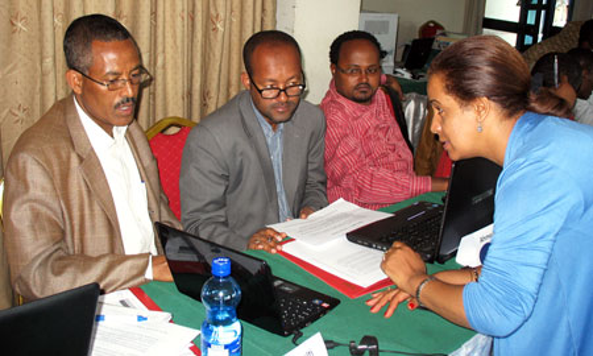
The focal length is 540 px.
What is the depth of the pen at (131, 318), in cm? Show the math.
Edges: (95, 318), (147, 318)
Real size across the view ≈ 12.2 cm
Size in pixels = 147 - 95 = 52 px
Distance = focal length * real size / size in pixels = 540 * 12.2 / 52 = 126.7 cm
